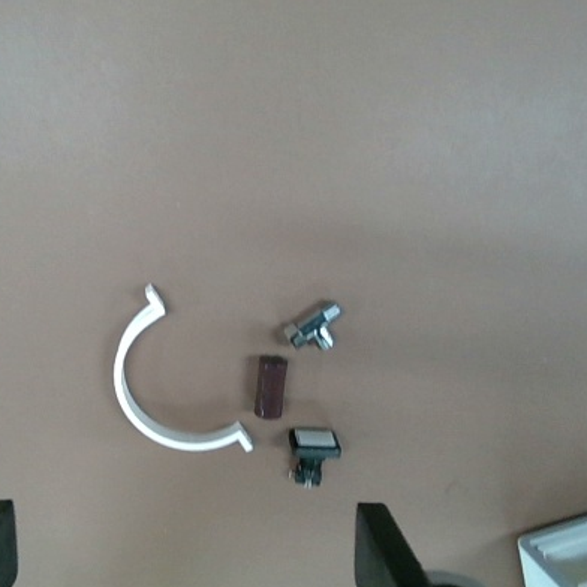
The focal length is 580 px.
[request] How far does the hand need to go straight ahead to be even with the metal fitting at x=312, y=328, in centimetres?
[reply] About 42cm
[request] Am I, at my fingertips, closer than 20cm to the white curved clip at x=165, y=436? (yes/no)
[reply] No
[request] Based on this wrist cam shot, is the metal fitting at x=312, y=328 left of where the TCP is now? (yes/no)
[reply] No
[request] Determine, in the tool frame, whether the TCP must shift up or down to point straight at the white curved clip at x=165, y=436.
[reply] Down
